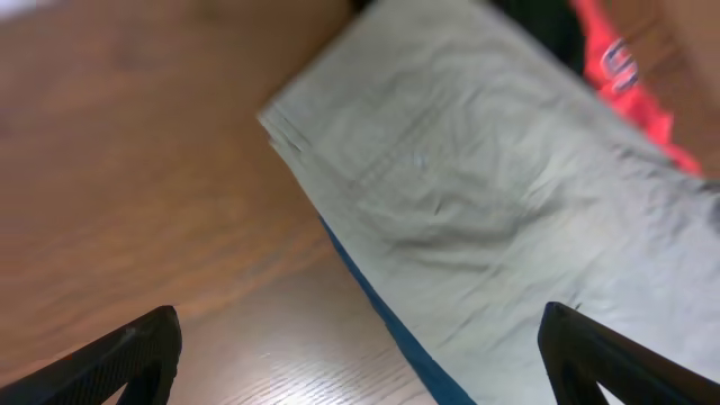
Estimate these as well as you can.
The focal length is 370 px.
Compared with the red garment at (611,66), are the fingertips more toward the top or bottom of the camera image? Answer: bottom
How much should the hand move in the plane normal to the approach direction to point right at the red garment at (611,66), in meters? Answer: right 0.270 m, up 0.041 m
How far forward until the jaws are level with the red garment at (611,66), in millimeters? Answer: about 341 mm
